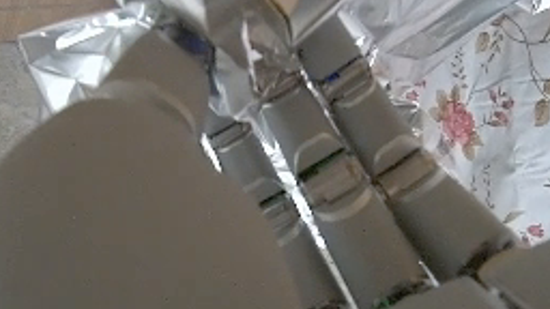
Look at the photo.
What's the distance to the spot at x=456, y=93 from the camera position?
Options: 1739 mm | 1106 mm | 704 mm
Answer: 704 mm
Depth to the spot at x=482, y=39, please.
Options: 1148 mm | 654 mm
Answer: 654 mm
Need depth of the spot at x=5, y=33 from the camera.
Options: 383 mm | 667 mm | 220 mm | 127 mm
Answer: 667 mm
